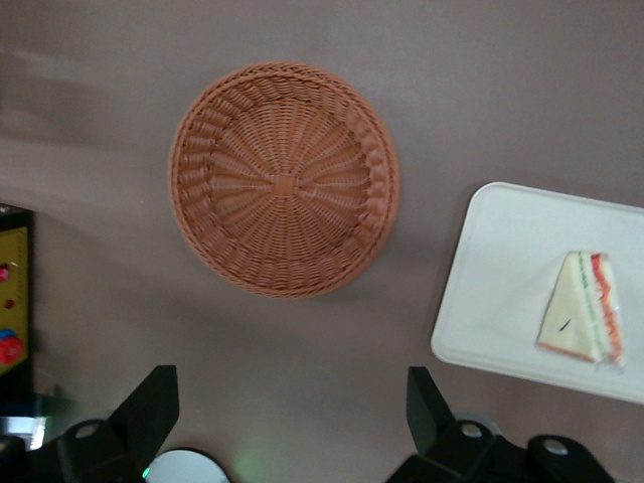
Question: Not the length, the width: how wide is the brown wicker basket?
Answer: 28.8 cm.

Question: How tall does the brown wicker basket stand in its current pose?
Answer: 6.0 cm.

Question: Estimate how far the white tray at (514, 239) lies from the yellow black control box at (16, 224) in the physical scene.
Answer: 70.7 cm.

